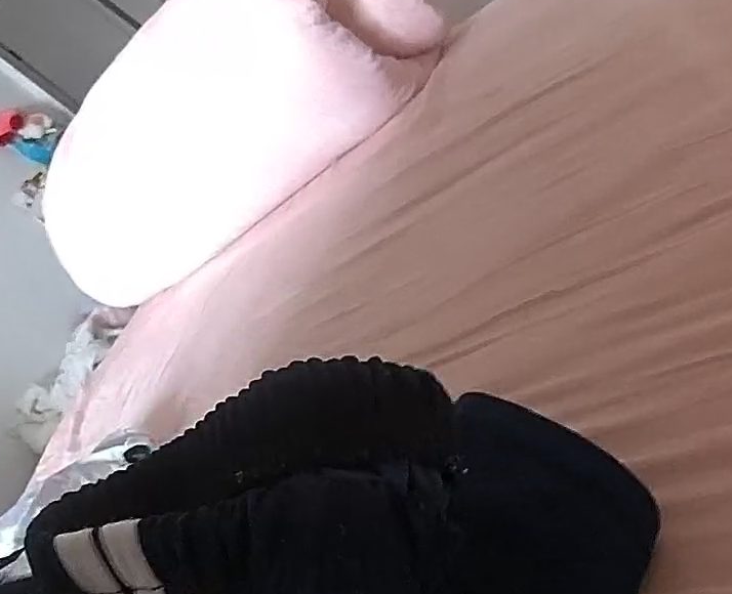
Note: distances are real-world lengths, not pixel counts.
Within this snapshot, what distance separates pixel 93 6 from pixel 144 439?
2484mm

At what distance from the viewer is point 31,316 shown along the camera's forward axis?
2.308 metres

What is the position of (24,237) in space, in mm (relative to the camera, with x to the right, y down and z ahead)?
(-1426, -329, 2422)

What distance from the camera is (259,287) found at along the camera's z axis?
0.721 m

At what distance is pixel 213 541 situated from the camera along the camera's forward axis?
3.89 inches

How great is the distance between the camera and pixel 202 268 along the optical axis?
110.9 cm

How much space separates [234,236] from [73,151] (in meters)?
0.377

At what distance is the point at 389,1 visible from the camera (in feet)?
3.057

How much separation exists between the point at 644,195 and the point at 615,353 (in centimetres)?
11.5

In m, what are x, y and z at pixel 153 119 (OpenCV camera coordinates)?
(-0.334, -0.309, 0.978)

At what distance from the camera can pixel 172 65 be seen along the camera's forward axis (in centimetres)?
93.5

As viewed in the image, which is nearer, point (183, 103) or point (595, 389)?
point (595, 389)

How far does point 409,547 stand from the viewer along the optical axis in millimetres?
96

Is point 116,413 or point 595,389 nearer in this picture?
point 595,389

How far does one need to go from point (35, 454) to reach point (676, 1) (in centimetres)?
236.3

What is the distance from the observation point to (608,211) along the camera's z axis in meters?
0.327

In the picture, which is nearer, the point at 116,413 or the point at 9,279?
the point at 116,413
